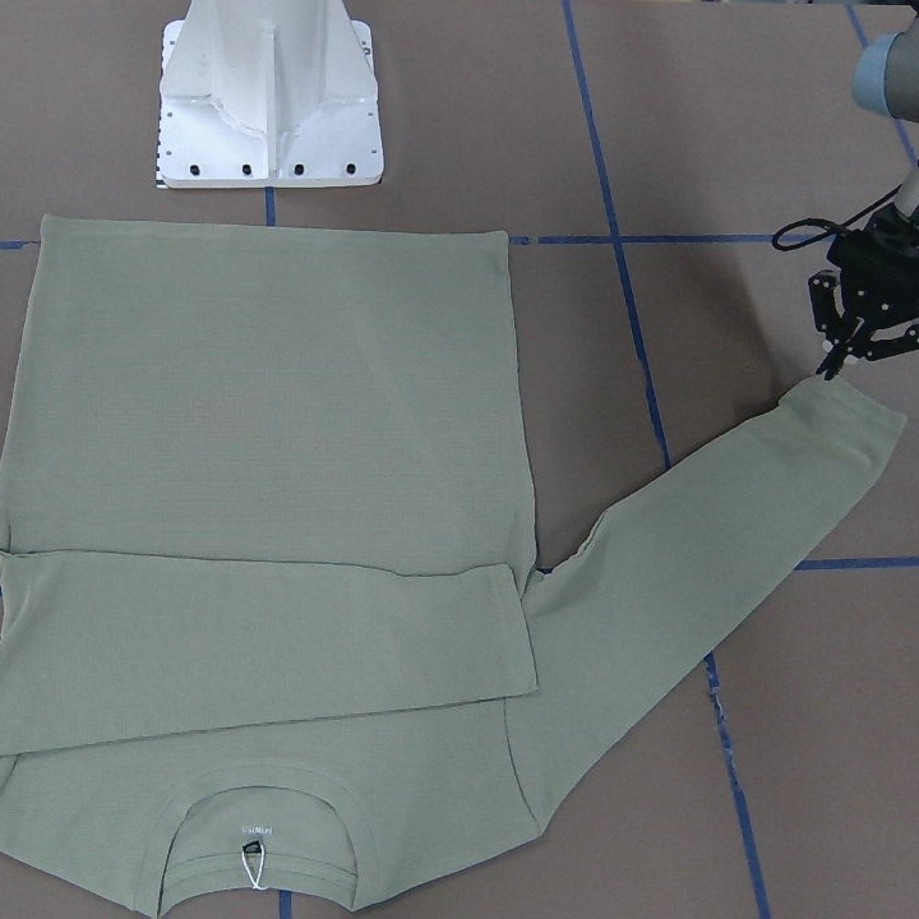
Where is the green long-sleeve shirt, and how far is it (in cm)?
(282, 633), 80.8 cm
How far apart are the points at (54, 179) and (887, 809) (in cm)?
105.8
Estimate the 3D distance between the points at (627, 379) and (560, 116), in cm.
38.5
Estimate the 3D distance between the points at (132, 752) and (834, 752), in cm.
62.2
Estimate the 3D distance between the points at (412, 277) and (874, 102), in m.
0.490
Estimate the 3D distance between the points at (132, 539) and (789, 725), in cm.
62.8
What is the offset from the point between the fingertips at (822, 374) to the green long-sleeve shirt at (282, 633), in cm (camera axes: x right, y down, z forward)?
-56.4, 25.1, -12.5
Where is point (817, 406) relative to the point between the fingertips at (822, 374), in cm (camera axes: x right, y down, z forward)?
-0.3, 3.4, 0.4
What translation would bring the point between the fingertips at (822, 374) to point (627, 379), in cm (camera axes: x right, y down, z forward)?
-20.3, 0.4, 1.1
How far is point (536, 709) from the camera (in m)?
0.789
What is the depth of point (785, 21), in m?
1.194
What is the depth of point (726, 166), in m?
1.074
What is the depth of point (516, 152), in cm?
106.7
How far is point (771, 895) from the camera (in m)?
0.740
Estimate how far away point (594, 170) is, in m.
1.066
